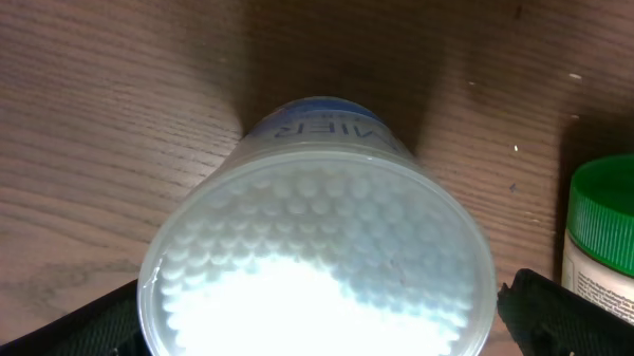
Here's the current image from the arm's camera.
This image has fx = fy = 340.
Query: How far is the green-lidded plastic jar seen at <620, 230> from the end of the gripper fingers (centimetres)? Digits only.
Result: 10
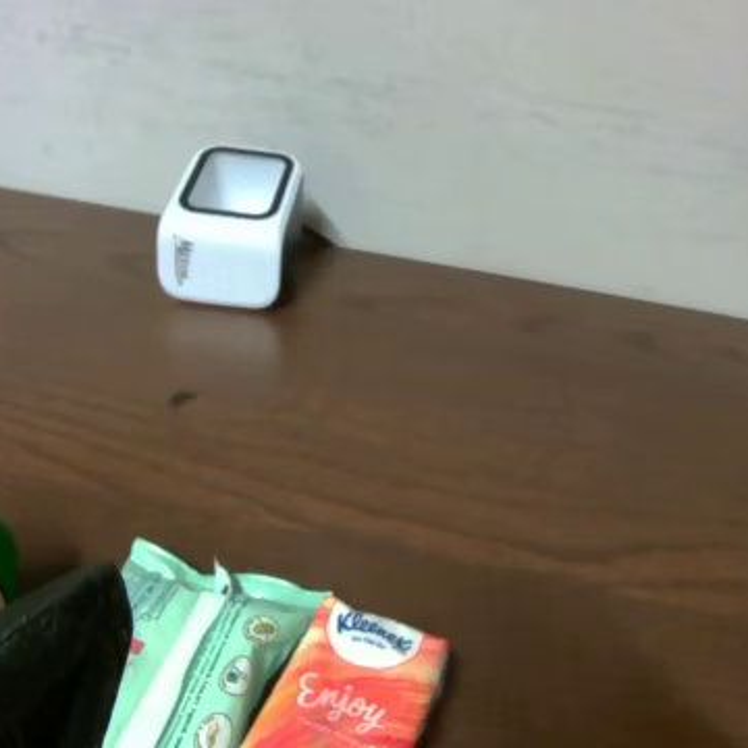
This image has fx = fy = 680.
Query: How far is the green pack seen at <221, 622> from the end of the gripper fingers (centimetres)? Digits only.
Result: 18
